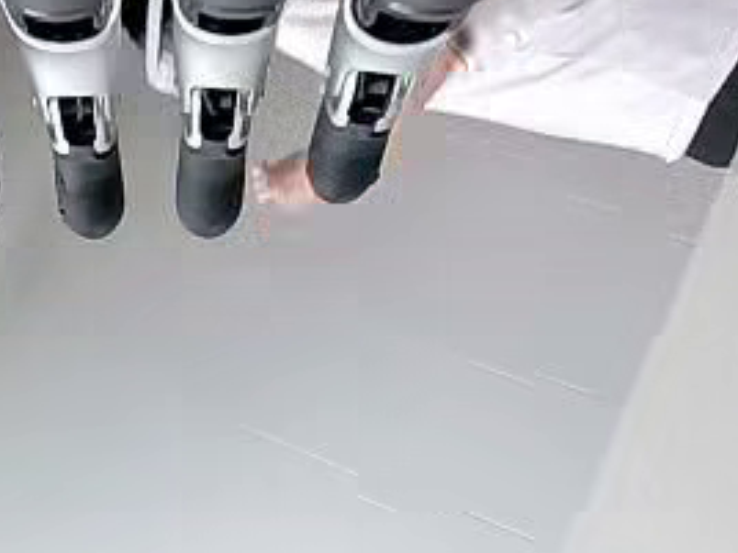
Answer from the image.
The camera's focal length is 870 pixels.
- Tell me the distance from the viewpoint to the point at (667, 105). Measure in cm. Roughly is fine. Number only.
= 124
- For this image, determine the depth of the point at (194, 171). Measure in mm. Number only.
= 182
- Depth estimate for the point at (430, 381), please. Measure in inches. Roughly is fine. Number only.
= 58
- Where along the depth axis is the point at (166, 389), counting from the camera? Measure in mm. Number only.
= 1556
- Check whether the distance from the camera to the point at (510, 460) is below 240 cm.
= yes
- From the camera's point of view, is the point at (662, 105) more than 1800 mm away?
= no
